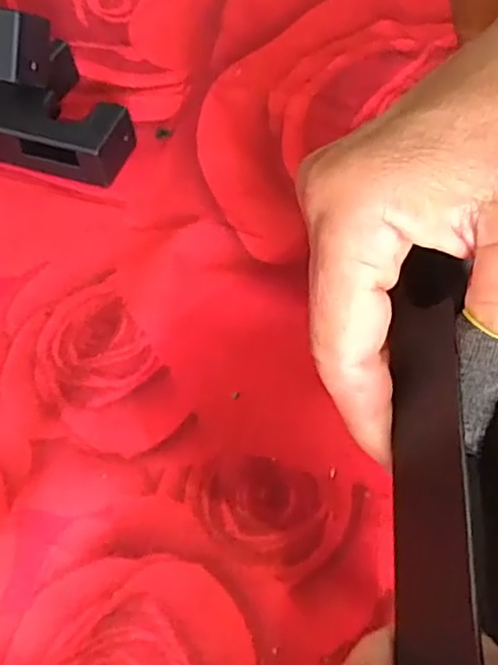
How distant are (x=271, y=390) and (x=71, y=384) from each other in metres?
0.070

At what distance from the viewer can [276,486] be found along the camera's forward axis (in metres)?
0.235

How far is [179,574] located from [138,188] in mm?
159

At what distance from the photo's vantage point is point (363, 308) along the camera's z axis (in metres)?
0.175

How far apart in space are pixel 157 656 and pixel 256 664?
2.8cm

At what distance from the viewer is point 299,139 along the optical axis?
1.027ft

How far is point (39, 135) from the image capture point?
0.289 m

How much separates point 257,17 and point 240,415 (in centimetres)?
22.2

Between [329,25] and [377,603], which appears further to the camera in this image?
[329,25]

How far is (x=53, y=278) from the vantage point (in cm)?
28.2

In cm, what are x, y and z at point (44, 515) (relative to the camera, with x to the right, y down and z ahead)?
(-6.1, 5.4, 22.7)

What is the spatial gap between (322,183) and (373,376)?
0.176 feet

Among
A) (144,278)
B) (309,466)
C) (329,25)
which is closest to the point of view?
(309,466)

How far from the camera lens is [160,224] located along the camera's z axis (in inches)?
11.09

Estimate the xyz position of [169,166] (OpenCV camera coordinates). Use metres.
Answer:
(-0.034, -0.075, 0.300)

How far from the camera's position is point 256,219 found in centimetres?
28.6

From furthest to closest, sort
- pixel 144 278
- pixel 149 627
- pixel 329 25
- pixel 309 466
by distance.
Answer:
pixel 329 25, pixel 144 278, pixel 309 466, pixel 149 627

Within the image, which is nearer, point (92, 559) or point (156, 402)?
point (92, 559)

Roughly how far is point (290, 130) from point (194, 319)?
0.111m

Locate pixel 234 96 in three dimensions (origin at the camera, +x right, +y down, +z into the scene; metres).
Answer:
(-0.006, -0.115, 0.320)

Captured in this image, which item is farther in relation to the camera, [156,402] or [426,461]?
[156,402]

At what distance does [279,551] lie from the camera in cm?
22.4

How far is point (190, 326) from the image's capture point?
26.4cm
